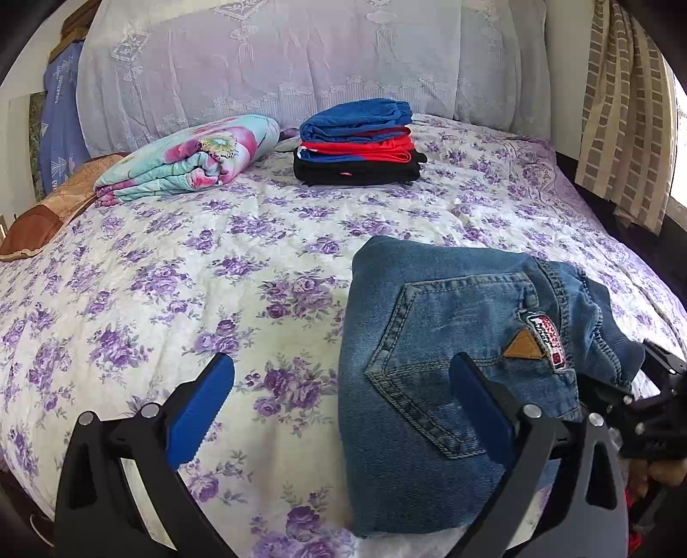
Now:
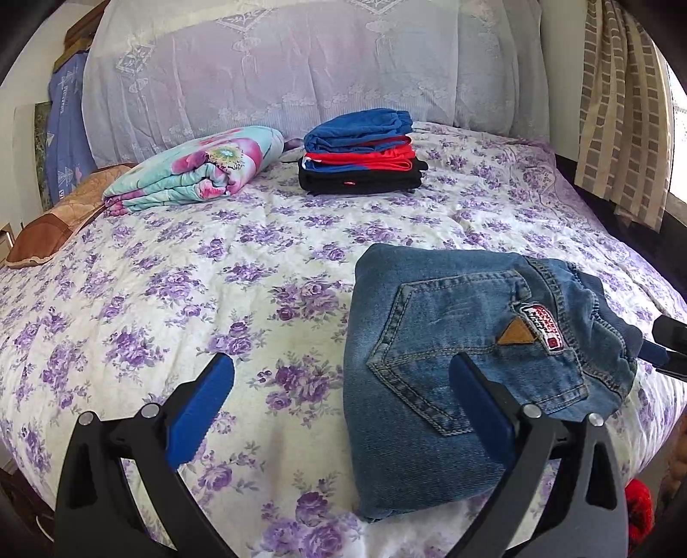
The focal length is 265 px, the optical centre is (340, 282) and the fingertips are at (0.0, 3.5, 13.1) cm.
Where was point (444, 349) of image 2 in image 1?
[450, 359]
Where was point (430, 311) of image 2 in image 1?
[435, 316]
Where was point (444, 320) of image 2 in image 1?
[450, 327]
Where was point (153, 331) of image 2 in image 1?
[138, 329]
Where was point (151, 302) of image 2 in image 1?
[137, 297]
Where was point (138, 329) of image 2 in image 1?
[123, 327]
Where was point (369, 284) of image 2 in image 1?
[369, 282]
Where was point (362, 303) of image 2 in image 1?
[360, 303]
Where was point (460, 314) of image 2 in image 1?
[467, 321]
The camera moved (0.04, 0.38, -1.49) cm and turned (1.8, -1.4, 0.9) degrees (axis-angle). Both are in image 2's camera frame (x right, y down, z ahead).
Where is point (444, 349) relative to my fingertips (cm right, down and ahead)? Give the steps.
Match in image 1: (450, 359)
Lens distortion: too large to triangulate
Depth by eye ≈ 13.5 cm
Right of the camera ≈ 5.7 cm
Down from the camera ≈ 3.7 cm
Offset = (right, down, depth) - fingertips = (5.7, 3.7, 13.5) - (0.0, 3.5, 13.1) = (5.7, 0.2, 0.4) cm
Between the fingers? no
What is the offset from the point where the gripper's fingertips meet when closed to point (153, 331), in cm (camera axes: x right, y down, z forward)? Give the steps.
Match in image 1: (138, 329)
Lens distortion: too large to triangulate
Depth by eye ≈ 19.2 cm
Right of the camera ≈ -16.8 cm
Down from the camera ≈ 4.4 cm
Offset = (right, down, depth) - fingertips = (-16.8, 4.4, 19.2) - (0.0, 3.5, 13.1) = (-16.8, 0.9, 6.1) cm
Between the fingers? no
